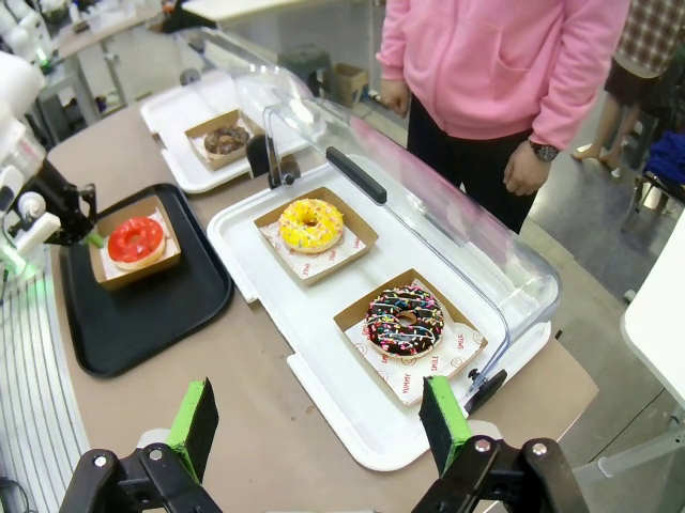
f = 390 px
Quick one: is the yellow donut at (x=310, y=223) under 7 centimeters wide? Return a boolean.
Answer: False
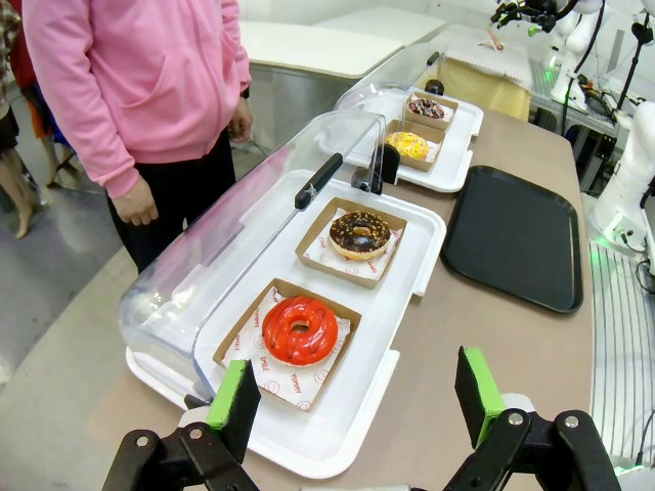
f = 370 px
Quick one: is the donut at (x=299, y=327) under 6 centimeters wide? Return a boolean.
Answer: False
